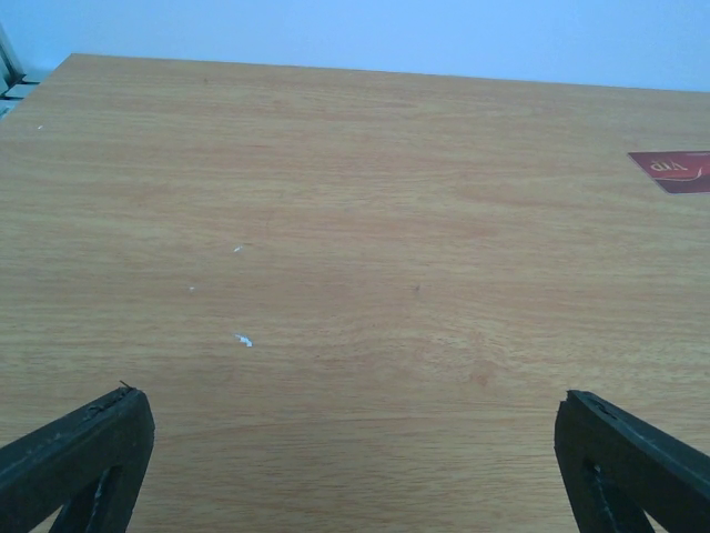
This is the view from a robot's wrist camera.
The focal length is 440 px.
Prompt: left or right to line up w/ the red card? Tell me briefly.
Response: Looks like right.

Prompt: The red card — how far ahead of the fingertips along the approach axis? Tell me briefly.
Response: Around 264mm to go.

